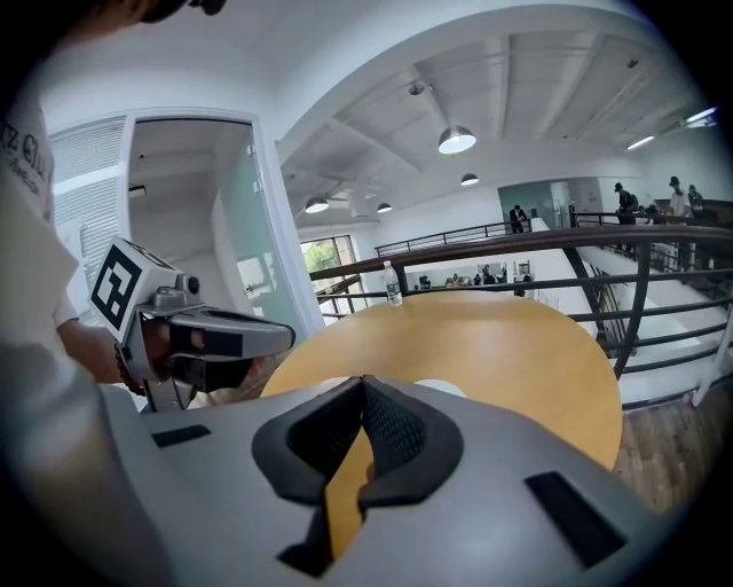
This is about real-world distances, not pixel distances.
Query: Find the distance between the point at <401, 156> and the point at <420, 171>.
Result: 59.5 in
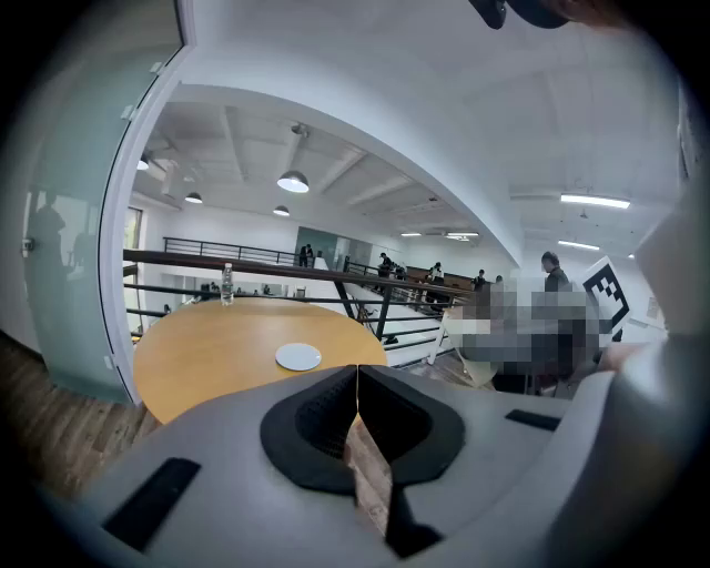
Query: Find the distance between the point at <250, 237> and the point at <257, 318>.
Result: 248.6 in
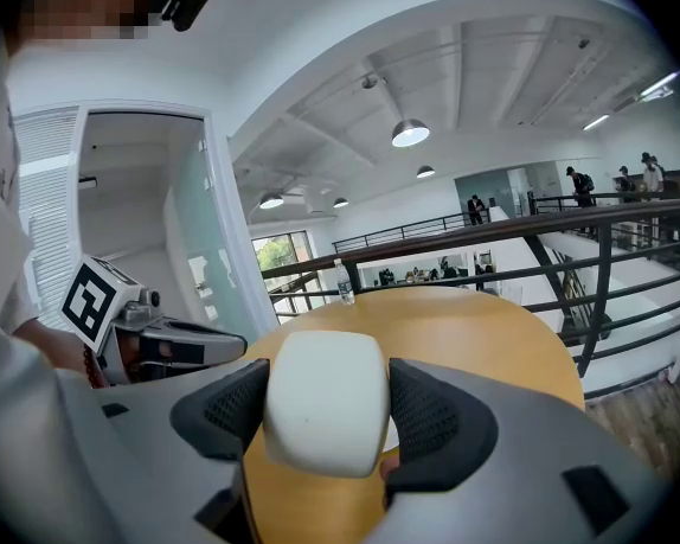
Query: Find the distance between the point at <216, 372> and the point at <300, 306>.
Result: 232.3 in
